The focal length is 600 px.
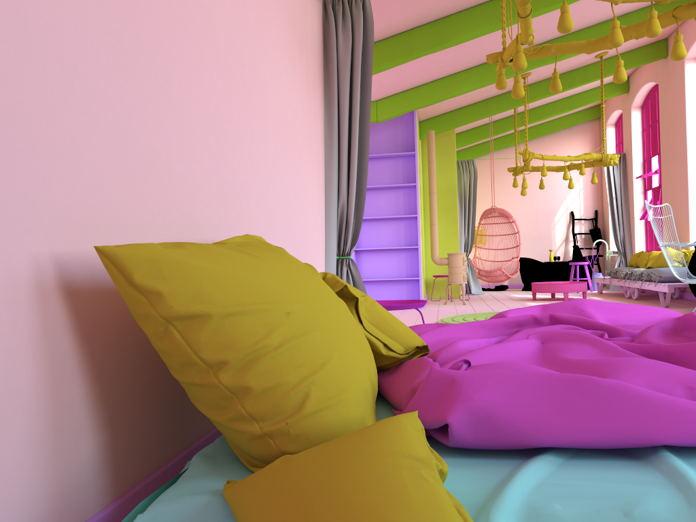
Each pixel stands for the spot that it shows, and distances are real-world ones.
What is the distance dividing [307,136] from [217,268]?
2701mm

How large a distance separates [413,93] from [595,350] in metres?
6.79

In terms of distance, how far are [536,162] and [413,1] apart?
923cm

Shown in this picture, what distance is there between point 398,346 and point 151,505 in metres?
1.06

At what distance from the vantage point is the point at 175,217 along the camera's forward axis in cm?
197

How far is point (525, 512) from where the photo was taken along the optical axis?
3.93ft

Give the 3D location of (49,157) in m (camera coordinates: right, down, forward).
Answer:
(-0.66, -0.25, 1.34)

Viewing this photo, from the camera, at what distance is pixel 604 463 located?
54.3 inches

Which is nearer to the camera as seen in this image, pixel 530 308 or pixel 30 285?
pixel 30 285

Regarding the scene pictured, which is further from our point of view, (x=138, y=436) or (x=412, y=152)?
(x=412, y=152)

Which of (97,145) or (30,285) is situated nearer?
(30,285)

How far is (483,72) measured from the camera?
805 centimetres

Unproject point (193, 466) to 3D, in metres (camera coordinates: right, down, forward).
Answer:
(-0.38, 0.49, 1.49)

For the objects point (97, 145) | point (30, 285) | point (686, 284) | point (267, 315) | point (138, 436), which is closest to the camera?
point (30, 285)

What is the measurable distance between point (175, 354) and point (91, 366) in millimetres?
265

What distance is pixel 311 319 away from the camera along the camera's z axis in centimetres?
150

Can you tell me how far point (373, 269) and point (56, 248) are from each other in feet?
26.5

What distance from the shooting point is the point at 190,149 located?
2101mm

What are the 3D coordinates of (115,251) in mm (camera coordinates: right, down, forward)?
(-500, -36, 1299)

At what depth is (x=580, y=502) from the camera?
1.21 metres

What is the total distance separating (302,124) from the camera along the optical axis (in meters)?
3.82

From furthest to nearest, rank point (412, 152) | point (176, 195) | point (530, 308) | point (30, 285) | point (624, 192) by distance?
point (624, 192), point (412, 152), point (530, 308), point (176, 195), point (30, 285)

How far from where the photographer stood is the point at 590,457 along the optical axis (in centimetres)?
143
